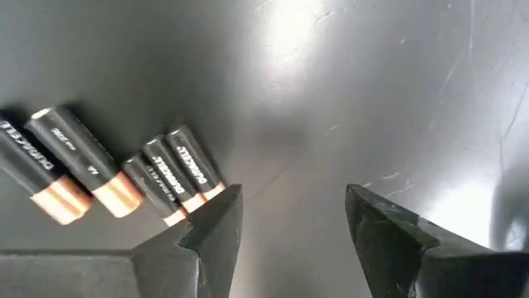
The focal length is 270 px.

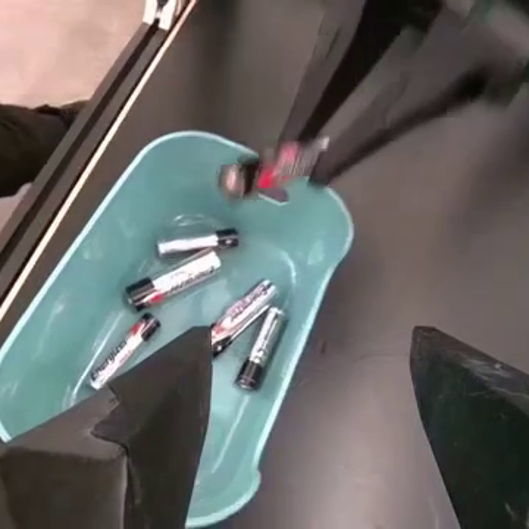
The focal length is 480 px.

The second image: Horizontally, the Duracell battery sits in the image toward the left.
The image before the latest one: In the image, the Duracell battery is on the left.
